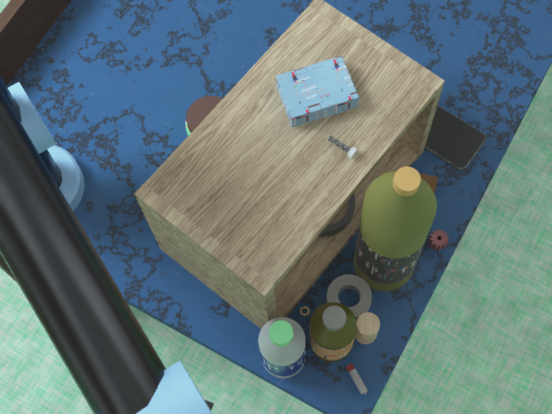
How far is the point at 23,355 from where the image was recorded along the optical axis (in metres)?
2.012

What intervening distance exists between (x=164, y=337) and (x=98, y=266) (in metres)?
1.281

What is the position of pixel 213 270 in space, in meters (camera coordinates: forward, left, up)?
(1.137, 0.081, -0.082)

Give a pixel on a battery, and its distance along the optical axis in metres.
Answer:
(356, 379), 1.208 metres

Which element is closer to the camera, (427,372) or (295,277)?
(295,277)

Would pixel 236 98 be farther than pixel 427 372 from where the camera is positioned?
No

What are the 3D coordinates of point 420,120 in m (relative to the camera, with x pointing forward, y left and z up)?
(1.228, -0.202, 0.121)

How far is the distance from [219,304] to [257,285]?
231mm

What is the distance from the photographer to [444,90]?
1377 mm

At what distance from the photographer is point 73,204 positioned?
130.7 centimetres

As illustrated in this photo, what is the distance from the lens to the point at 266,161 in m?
1.103

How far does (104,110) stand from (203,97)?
0.203 metres

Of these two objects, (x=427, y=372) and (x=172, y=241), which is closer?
(x=172, y=241)

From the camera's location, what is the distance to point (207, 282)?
4.084 ft

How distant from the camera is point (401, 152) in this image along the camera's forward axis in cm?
132.2

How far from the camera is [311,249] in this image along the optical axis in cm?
127.1

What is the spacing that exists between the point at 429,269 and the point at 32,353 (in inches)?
43.51

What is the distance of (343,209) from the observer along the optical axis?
1.292 meters

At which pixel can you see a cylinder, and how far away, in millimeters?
[366,328], 1187 millimeters
